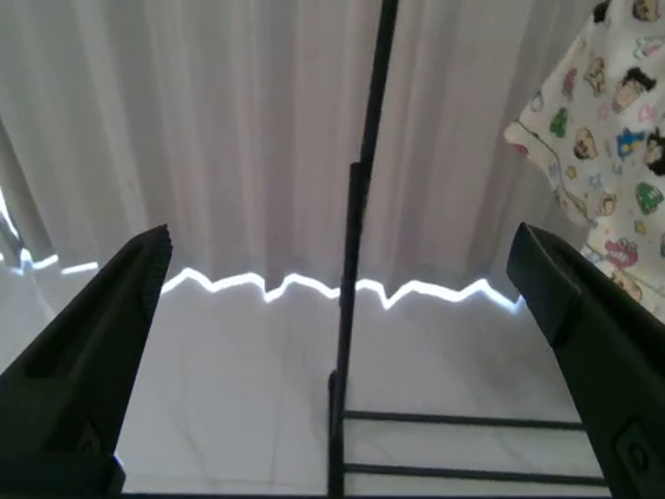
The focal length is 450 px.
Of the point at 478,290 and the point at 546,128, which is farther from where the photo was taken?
the point at 478,290

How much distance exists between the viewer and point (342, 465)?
1.009 m

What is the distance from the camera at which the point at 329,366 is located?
1.258 metres

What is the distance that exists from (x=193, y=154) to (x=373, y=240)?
2.009 feet

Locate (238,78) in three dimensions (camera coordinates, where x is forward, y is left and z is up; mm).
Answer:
(1149, 243, 444)

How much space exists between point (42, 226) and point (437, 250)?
4.238 feet

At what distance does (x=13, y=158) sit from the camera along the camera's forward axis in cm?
125.0

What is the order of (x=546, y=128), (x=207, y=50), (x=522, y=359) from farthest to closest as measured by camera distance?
(x=522, y=359)
(x=207, y=50)
(x=546, y=128)

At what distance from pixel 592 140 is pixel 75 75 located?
3.894 feet

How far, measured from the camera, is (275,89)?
116.9 centimetres

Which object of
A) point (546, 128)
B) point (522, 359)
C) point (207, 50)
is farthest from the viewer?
point (522, 359)

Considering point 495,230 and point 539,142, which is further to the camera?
point 495,230

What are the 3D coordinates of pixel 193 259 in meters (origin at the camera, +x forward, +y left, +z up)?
(1.493, 0.472, -0.037)

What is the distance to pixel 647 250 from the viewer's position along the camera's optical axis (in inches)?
26.88

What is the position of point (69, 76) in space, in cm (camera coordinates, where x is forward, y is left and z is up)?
(112.3, 68.7, 45.2)

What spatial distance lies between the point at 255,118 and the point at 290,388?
0.738 metres

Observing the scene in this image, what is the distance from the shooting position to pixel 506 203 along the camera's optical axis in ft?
4.568

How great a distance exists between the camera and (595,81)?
2.378 ft

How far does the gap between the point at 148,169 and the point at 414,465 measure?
3.514ft

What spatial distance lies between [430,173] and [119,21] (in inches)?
35.78

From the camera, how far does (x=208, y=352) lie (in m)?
1.252

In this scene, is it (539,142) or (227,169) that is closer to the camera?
(539,142)

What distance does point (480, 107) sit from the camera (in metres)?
1.208
